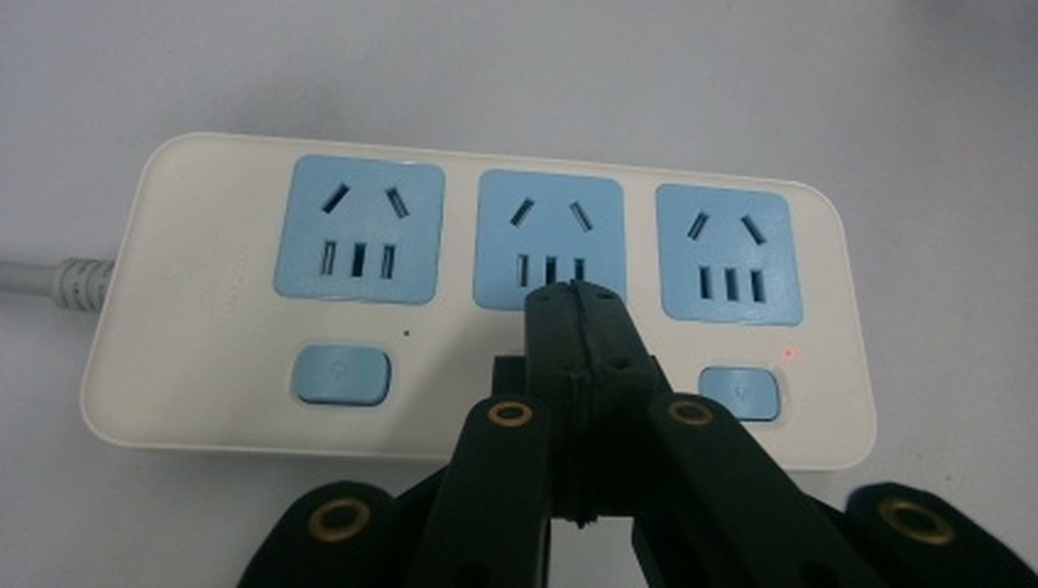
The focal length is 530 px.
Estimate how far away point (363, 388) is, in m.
0.108
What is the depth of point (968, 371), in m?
0.154
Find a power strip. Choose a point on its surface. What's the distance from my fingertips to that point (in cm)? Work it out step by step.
Where the fingertips would meet: pixel (564, 329), depth ≈ 11.4 cm
Power strip: pixel (329, 268), depth ≈ 11.6 cm
Ahead = object depth - fingertip depth = 11.6 - 11.4 = 0.2 cm
Right of the fingertips ≈ -5.1 cm
Down from the fingertips ≈ -1.3 cm
Straight-line distance = √(ahead² + right² + down²) = √(0.2² + (-5.1)² + (-1.3)²) = 5.3 cm
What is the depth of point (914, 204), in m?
0.171
